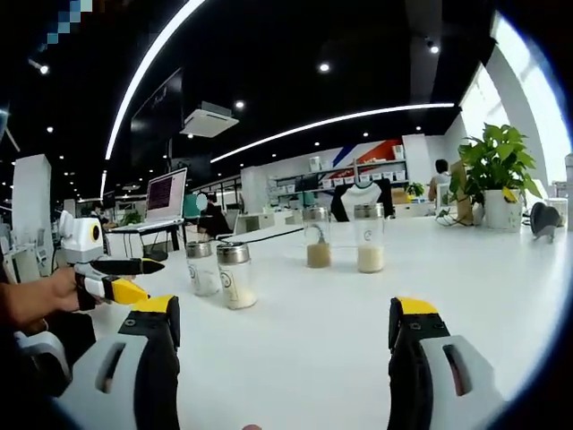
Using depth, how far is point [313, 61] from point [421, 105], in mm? Roughly 2228 mm in a straight line.
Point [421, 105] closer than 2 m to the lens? No
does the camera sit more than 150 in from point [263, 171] Yes
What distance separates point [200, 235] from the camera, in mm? It's 2215 mm away.
